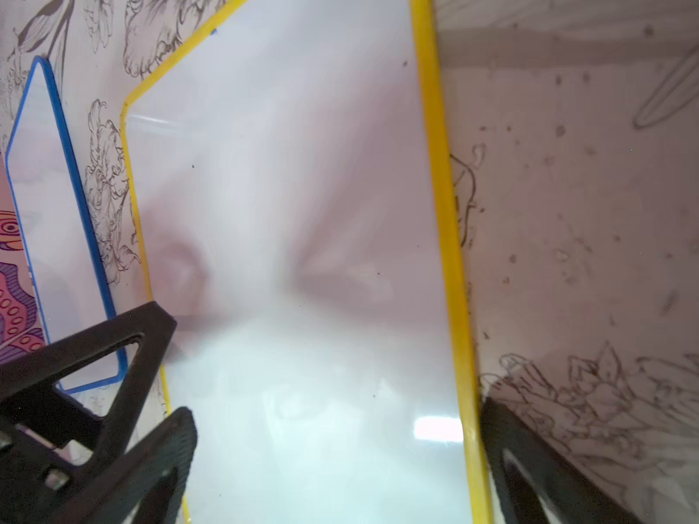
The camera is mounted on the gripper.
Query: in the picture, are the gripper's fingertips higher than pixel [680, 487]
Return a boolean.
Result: True
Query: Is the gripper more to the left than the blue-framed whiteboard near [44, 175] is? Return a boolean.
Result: False
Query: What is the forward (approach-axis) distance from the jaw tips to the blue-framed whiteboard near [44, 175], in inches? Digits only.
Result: 10
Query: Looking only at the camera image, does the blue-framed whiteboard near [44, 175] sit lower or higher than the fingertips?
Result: Higher
